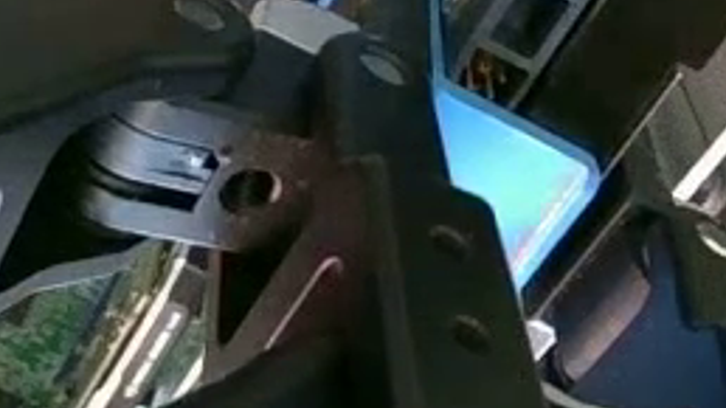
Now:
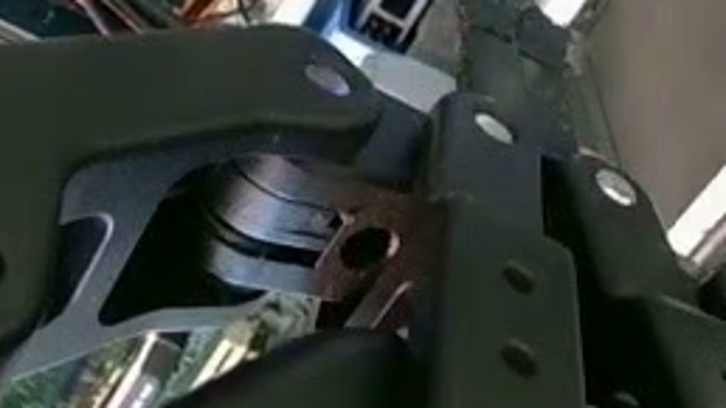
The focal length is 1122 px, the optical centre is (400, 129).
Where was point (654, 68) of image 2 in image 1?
out of view
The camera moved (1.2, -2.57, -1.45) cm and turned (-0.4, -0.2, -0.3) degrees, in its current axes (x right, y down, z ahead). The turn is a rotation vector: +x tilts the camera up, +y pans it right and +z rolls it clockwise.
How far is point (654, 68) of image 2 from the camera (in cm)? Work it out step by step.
Match in image 1: out of view, so can't triangulate
Depth by eye ≈ 29.5 cm
